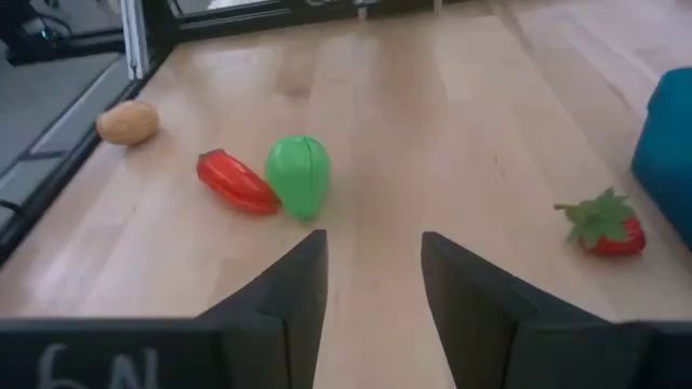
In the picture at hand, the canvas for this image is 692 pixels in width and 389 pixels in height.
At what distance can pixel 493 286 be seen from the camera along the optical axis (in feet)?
0.230

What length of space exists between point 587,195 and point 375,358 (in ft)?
0.612

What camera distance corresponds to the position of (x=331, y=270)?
23.2 centimetres

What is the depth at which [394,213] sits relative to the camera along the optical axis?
0.846ft

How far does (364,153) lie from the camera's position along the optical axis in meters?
0.307

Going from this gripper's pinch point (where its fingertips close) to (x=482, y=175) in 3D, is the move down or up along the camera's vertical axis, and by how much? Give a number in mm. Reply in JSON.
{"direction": "up", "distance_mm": 32}

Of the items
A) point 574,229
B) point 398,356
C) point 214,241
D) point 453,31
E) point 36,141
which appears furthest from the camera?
point 36,141

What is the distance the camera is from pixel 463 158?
0.285 m

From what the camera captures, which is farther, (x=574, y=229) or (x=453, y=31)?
(x=453, y=31)

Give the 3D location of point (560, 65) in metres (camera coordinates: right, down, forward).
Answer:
(0.219, -0.130, 0.353)

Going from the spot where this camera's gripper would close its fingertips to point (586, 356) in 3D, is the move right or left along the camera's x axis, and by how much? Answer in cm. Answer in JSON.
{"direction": "right", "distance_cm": 2.0}

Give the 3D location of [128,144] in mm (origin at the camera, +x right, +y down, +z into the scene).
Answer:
(-225, -50, 359)

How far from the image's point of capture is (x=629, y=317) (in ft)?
0.607

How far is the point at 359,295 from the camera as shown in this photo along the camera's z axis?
21.7 cm

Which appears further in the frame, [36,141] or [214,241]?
[36,141]

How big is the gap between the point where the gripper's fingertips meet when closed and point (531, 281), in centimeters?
14.6

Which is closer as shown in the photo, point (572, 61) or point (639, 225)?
point (639, 225)

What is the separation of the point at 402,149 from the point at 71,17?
2.175 feet

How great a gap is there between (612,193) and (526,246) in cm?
5.8

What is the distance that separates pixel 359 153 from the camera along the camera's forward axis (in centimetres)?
30.8

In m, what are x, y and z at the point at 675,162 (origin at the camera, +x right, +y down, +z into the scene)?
(0.194, -0.018, 0.204)

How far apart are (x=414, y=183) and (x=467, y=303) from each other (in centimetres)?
20.3

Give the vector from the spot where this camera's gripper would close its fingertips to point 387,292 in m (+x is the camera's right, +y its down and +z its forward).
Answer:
(0.015, 0.043, 0.107)

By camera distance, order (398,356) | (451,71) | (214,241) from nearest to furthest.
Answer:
(398,356) < (214,241) < (451,71)

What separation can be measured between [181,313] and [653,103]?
0.330 meters

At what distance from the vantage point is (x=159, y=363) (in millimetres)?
34

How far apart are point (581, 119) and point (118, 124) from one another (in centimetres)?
42.9
